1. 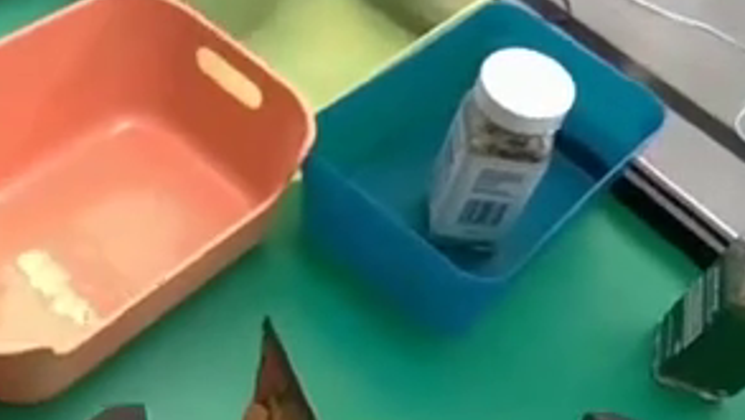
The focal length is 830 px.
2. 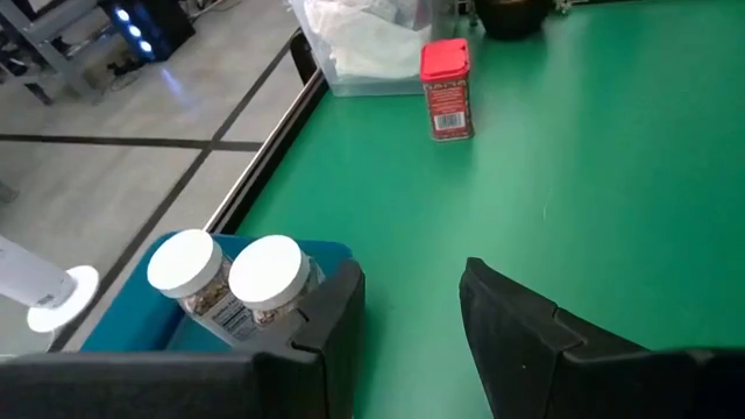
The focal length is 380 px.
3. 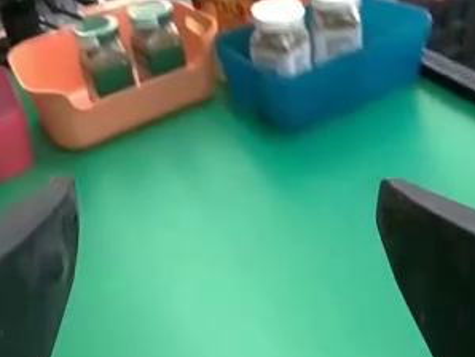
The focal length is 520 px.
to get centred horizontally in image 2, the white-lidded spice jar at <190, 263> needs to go right.
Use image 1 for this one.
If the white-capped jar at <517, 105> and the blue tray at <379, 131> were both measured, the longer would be the blue tray.
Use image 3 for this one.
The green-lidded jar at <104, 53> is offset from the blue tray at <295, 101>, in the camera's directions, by 17.3 cm to the left, 4.5 cm up and 3.1 cm forward.
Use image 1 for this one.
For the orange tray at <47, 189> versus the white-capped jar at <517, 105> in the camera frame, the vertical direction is down.
